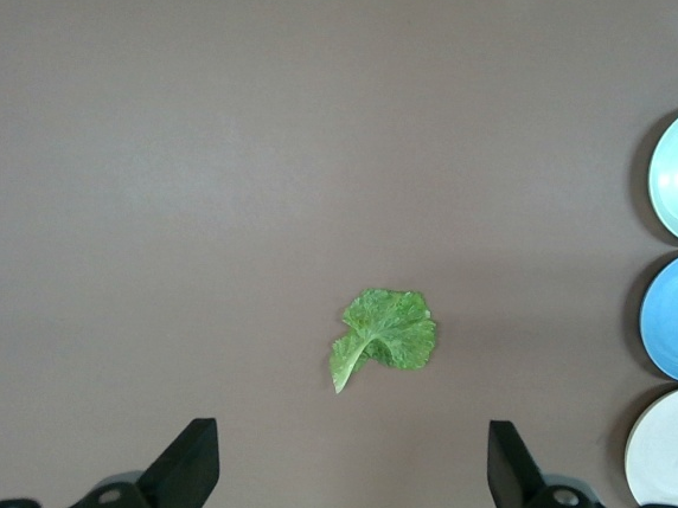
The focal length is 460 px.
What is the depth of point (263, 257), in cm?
63.2
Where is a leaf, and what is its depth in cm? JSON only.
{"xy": [392, 333], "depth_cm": 63.7}
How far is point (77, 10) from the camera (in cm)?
58.0
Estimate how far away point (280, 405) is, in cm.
66.0
